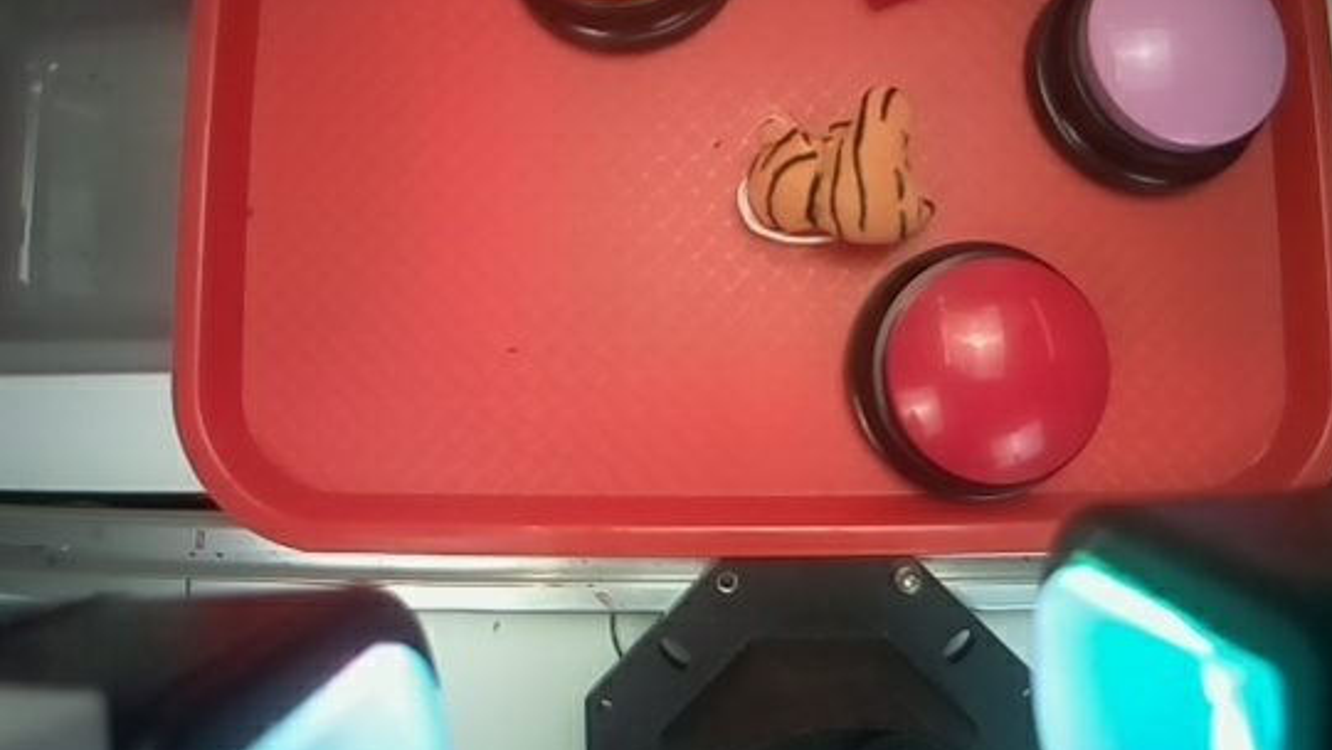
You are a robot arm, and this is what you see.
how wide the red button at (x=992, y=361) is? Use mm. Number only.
74
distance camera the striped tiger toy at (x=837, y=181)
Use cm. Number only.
25.2
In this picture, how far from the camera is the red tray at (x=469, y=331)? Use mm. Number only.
281
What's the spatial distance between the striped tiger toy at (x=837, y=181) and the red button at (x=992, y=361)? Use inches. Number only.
2.9
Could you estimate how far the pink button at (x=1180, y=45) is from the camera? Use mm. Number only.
258
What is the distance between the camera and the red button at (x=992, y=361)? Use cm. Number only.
24.8
